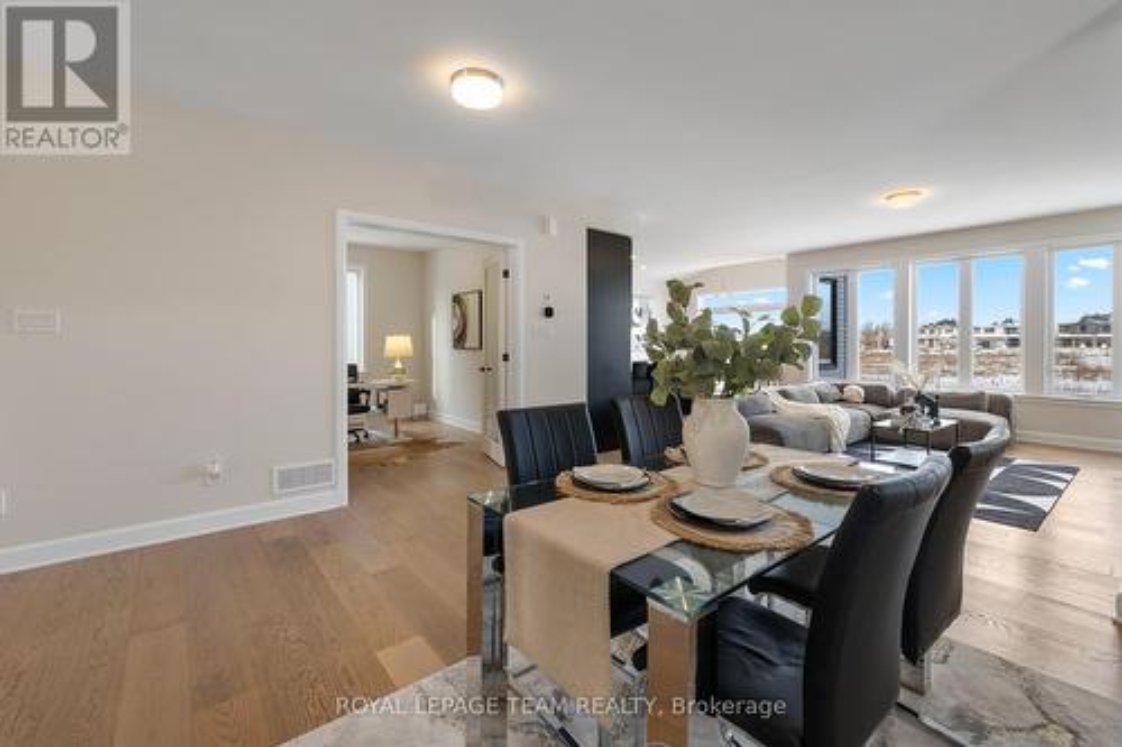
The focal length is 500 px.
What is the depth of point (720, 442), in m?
1.55
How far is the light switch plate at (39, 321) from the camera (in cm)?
255.9
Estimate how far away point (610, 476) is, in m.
1.61
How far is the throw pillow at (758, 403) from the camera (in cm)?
482.2
